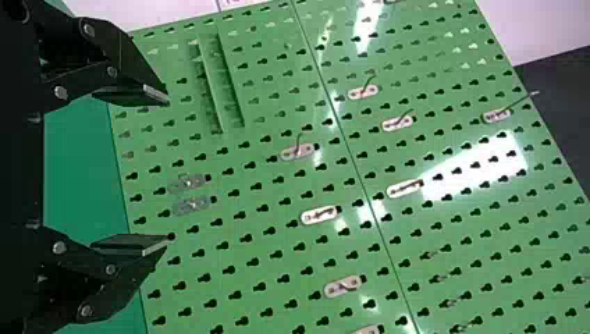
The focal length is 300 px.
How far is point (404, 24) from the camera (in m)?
0.77
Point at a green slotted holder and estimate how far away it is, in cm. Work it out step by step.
Pixel: (465, 251)
Endpoints: (120, 167), (568, 167)
Span in the image = 568 − 120 = 448 px
Real span ≈ 100.3 cm
Distance from the camera = focal length × real span / span in the image = 300 × 100.3 / 448 = 67.2 cm
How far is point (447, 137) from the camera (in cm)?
69.5
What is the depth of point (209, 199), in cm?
62.3
